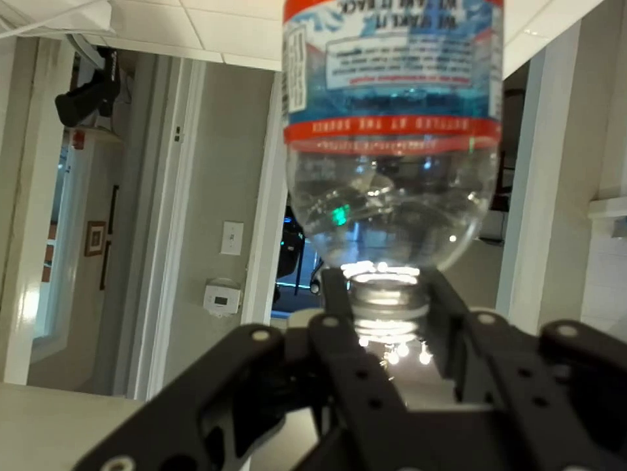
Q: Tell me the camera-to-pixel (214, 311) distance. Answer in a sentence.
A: It's roughly 158.4 centimeters from the lens.
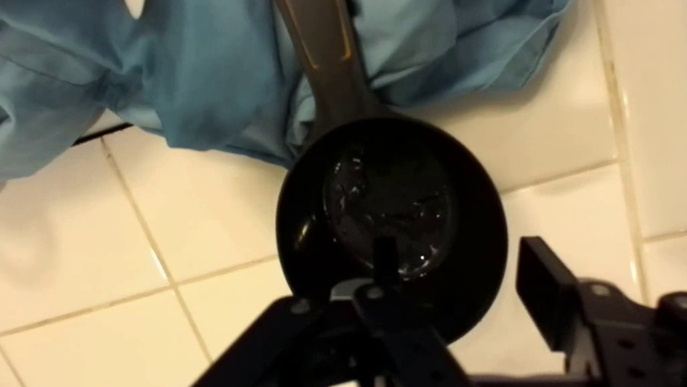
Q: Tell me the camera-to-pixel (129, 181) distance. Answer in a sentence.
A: It's roughly 24.0 centimeters from the lens.
